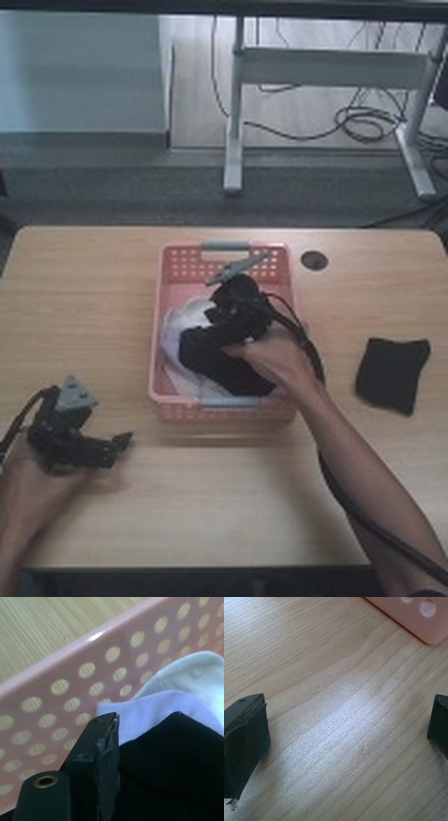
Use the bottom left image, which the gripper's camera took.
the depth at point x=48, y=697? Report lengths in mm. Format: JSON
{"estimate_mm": 133}
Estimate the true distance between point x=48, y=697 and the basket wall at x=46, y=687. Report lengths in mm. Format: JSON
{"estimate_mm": 6}
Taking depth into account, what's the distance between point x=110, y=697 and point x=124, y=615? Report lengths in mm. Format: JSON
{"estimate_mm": 48}
